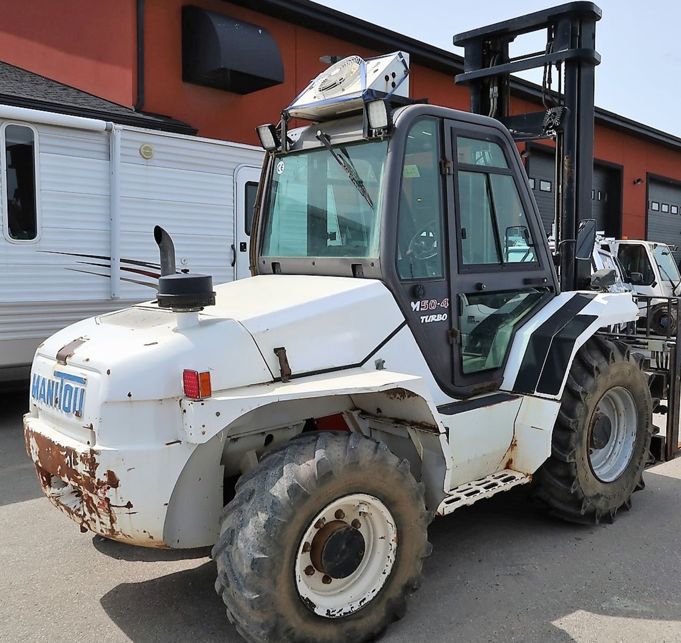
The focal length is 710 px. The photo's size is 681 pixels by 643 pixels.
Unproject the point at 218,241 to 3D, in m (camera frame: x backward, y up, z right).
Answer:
(-9.07, 1.02, -1.56)

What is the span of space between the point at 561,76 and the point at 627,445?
271cm

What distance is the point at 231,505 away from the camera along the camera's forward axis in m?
3.03

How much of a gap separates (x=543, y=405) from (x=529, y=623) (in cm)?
127

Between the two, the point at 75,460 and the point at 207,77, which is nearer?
the point at 75,460

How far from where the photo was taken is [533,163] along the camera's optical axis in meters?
19.9

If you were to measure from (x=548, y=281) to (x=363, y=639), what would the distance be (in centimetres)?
261

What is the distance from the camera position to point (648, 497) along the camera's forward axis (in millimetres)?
5268

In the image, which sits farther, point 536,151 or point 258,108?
point 536,151

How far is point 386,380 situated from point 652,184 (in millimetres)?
27268

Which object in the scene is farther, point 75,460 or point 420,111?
point 420,111

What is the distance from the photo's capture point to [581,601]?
3.64 metres

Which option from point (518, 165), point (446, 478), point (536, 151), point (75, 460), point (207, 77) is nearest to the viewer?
point (75, 460)

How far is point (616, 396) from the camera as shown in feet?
16.0

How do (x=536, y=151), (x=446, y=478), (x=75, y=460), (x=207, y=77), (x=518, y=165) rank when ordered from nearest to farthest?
(x=75, y=460) → (x=446, y=478) → (x=518, y=165) → (x=207, y=77) → (x=536, y=151)

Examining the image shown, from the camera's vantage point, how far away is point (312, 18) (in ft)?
43.6

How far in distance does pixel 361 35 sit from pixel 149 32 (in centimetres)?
466

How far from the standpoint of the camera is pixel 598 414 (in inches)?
182

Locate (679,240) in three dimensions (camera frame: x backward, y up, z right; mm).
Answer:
(-30166, 3457, 14491)

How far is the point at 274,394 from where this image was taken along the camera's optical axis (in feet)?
9.84

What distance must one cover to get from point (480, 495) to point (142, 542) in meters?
1.80

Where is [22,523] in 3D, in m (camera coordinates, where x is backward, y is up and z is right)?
(-4.84, -1.38, -2.17)

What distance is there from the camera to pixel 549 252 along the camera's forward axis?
4.68 m
